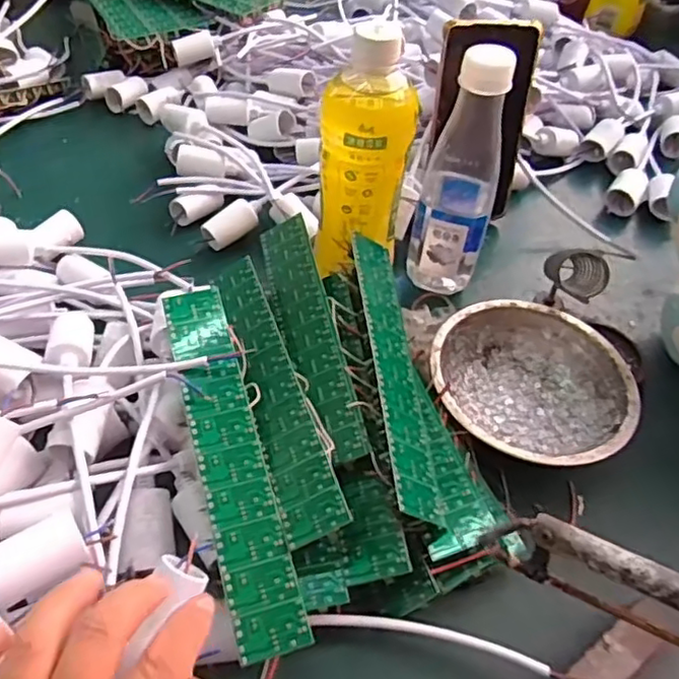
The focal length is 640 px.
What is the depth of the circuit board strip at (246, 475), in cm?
35.1
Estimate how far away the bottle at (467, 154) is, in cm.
47.2
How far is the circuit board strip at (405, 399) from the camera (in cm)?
39.5
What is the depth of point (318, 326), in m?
0.419
